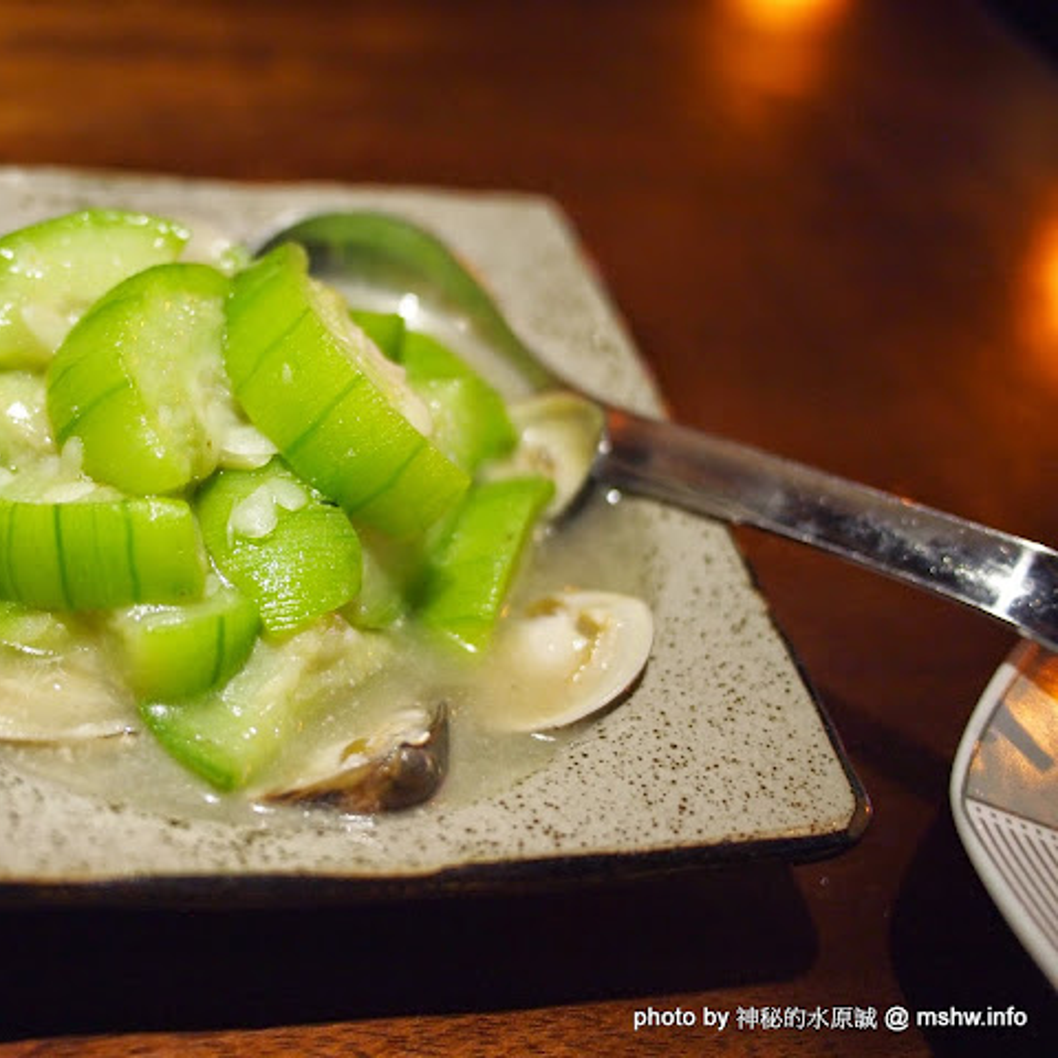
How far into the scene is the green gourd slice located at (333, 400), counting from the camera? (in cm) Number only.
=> 33.9
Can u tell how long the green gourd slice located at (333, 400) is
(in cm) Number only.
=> 5.5
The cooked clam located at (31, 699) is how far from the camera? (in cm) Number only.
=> 32.6
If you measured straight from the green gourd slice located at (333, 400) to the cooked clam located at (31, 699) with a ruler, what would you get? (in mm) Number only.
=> 73
